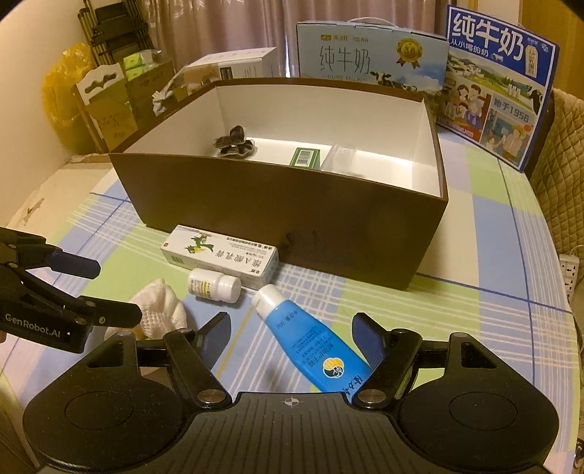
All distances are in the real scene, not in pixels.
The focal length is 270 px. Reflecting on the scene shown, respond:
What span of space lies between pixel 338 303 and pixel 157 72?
134.6cm

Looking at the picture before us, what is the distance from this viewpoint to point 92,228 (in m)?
0.348

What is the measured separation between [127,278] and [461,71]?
64.9 cm

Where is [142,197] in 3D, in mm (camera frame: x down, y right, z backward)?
(-66, -177, -286)

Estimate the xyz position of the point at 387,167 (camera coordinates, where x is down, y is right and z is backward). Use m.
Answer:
(-0.128, 0.144, -0.380)

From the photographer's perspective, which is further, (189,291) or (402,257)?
(189,291)

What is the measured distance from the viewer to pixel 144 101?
0.954 m

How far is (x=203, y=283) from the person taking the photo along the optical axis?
0.245 meters

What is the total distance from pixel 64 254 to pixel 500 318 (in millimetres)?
422

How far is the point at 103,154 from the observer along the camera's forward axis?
110.2cm

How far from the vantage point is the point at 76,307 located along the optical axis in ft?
0.388

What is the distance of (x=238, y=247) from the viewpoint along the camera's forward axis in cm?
27.0

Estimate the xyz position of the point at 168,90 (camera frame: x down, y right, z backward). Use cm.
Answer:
(-71.1, -53.9, -95.3)

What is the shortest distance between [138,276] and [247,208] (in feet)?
0.532

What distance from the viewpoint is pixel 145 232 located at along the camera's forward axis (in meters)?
0.332

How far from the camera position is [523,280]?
24.2 centimetres

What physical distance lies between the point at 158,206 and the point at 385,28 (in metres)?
0.457

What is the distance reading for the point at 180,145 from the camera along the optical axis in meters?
0.364

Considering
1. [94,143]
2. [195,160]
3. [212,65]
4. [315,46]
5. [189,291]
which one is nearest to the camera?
[195,160]

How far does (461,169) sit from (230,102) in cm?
41.1

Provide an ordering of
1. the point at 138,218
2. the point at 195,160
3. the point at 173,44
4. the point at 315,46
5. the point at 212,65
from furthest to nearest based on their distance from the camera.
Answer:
the point at 173,44, the point at 212,65, the point at 315,46, the point at 138,218, the point at 195,160

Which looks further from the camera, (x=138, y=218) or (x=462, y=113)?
(x=462, y=113)

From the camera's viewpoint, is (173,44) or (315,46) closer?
(315,46)
